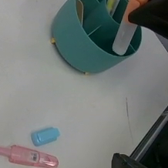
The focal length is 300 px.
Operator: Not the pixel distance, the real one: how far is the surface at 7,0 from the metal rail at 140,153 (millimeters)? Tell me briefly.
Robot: Estimated: 383 millimeters.
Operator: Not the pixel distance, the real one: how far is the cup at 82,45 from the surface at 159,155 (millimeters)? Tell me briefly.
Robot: Estimated: 272 millimeters.
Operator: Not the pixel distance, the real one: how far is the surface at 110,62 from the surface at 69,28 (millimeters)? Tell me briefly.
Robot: Estimated: 93 millimeters.
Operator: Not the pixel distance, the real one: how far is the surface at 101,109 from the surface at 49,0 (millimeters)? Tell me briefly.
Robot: Estimated: 236 millimeters.
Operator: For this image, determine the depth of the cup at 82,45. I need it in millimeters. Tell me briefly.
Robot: Maybe 515 millimeters.
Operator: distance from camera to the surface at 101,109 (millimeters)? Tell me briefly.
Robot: Roughly 593 millimeters from the viewpoint.
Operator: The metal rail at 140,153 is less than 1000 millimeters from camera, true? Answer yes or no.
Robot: Yes
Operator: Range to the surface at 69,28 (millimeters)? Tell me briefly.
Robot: Looks like 519 millimeters.
